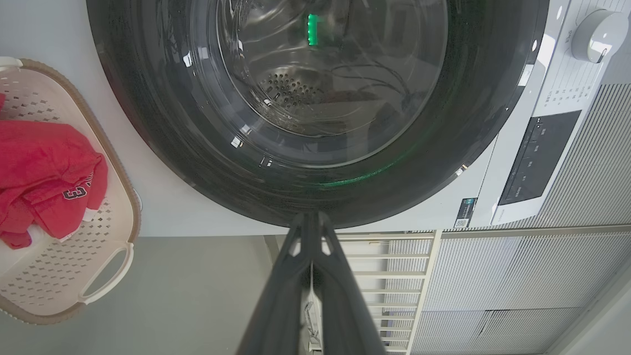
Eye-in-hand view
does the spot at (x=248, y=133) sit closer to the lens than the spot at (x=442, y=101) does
no
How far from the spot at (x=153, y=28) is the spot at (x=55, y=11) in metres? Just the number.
0.143
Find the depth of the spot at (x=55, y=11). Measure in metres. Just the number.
0.297
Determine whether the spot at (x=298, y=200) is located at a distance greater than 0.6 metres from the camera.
no
